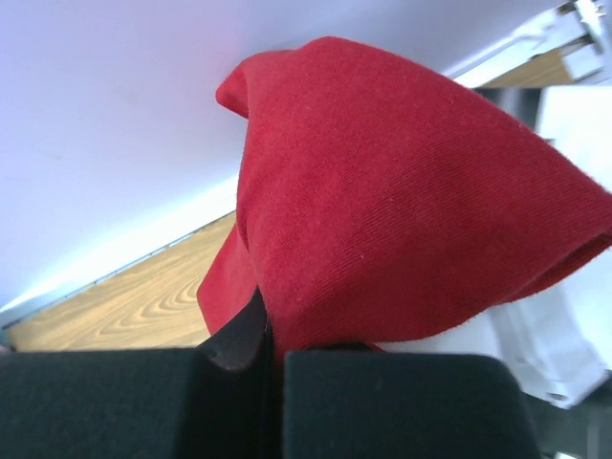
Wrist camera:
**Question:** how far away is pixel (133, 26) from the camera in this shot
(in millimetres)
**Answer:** Approximately 187 mm.

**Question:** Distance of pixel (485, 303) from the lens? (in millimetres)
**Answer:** Approximately 90 mm.

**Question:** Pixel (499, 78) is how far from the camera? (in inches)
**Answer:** Approximately 11.3 in.

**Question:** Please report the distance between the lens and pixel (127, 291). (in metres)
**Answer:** Approximately 0.488 m.

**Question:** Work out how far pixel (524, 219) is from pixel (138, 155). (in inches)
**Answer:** Approximately 11.6 in.

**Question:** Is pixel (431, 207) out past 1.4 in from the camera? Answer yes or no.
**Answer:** Yes.

